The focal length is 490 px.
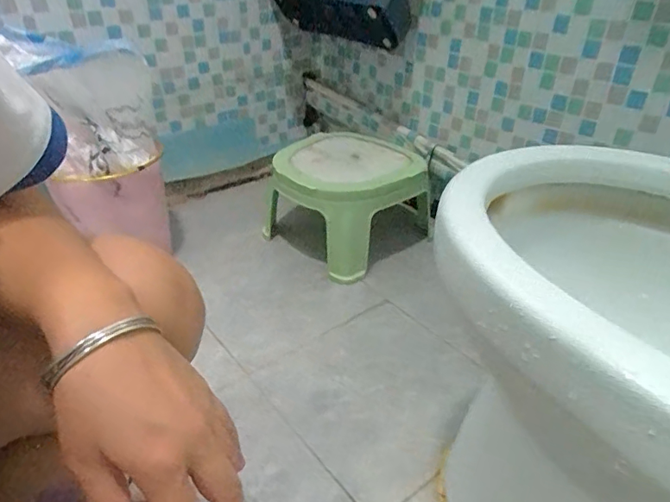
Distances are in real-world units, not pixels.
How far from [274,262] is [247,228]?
0.518ft

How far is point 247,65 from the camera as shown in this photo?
1248 millimetres

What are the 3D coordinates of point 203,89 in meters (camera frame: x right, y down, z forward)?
(-0.316, -0.389, 1.173)

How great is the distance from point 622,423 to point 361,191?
69.5 centimetres

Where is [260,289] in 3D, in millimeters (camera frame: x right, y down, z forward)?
(-147, 75, 951)

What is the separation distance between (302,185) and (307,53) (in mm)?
563

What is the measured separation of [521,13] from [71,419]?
93.2 cm

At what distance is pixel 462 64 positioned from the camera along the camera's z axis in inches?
40.01

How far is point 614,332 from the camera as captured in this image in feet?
0.916

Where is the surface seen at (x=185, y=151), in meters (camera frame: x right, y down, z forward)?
(-0.367, -0.244, 1.193)

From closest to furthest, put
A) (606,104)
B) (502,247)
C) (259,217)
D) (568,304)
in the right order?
(568,304), (502,247), (606,104), (259,217)

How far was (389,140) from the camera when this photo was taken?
1.140 metres

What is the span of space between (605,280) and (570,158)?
0.463ft

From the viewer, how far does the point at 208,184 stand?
1234mm

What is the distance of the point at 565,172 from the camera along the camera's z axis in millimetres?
496

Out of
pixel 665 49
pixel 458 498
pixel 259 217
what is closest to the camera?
pixel 458 498

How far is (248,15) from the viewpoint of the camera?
3.901 ft

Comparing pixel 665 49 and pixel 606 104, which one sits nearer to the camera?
pixel 665 49

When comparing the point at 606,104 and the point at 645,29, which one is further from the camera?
the point at 606,104

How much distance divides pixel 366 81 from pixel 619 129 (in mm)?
643

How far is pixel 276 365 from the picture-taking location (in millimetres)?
783

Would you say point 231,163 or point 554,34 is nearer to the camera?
point 554,34

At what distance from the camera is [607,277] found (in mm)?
523
